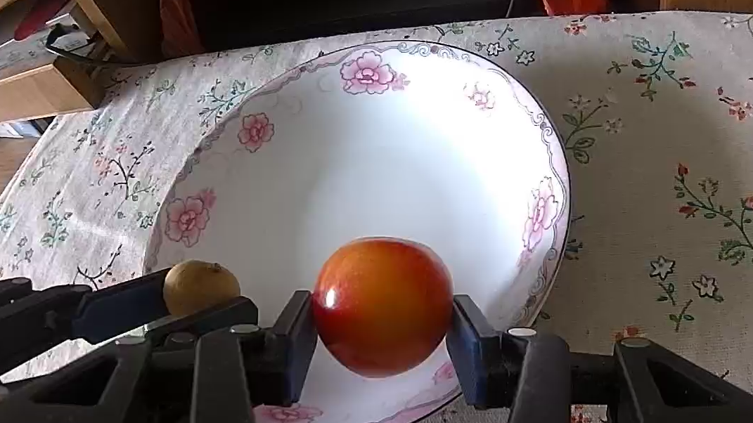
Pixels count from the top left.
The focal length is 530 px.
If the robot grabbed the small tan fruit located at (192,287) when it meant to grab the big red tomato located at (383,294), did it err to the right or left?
left
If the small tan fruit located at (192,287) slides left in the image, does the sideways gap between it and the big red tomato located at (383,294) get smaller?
no
